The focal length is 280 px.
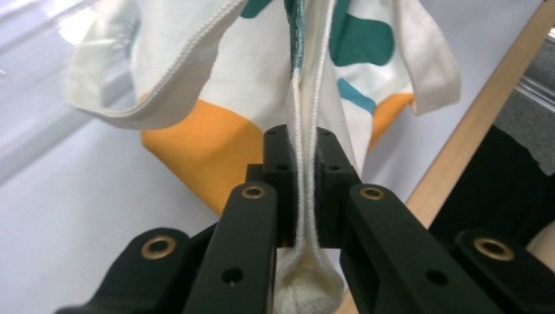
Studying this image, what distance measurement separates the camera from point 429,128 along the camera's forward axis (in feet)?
0.960

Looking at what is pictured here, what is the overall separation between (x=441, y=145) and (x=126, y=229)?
301mm

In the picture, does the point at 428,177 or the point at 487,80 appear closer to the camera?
the point at 428,177

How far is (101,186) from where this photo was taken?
236mm

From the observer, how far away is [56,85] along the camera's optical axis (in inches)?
10.64

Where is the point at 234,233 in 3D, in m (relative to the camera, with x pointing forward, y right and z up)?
(0.062, -0.009, -0.017)

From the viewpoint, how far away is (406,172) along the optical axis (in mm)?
269

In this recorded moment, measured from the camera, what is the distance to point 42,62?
280 millimetres

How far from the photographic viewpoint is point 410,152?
0.279 metres

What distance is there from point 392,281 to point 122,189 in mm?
237

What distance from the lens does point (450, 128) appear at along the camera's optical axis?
0.295m

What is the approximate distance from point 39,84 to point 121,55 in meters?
0.078

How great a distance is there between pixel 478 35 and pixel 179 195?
0.395 meters

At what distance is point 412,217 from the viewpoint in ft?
0.220

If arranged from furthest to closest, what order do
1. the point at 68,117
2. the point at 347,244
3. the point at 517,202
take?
the point at 517,202 → the point at 68,117 → the point at 347,244

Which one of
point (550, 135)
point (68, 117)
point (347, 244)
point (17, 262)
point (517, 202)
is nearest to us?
point (347, 244)

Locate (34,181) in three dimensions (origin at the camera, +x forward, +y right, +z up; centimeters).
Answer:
(23.3, -20.0, -2.1)

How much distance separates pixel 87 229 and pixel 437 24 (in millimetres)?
435

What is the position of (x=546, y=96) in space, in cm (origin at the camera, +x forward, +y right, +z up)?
(110.0, 105.5, 23.6)

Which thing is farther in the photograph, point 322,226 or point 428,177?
point 428,177

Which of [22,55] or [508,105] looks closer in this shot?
[22,55]

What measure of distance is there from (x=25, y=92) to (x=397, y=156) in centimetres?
35.9

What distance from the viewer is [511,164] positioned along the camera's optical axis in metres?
0.380
